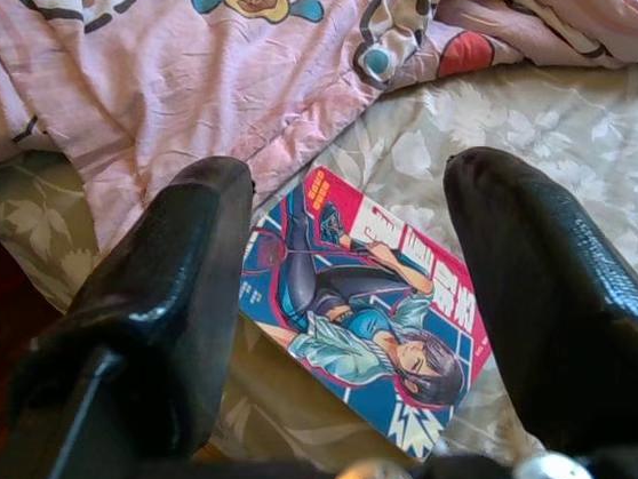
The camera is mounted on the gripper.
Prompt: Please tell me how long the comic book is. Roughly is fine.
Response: ~20 cm.

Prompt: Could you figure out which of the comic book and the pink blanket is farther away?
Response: The pink blanket.

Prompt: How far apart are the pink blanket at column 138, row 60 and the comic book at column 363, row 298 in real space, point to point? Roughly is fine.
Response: ~29 cm.

